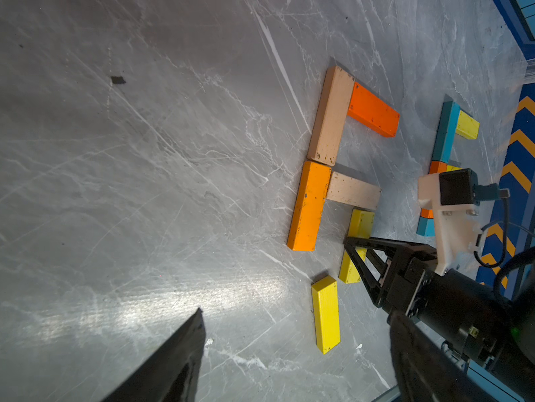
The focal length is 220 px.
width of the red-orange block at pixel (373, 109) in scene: 3.5 cm
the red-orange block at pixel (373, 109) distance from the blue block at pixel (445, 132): 18.4 cm
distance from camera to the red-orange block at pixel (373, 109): 26.0 cm
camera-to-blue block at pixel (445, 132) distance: 36.4 cm
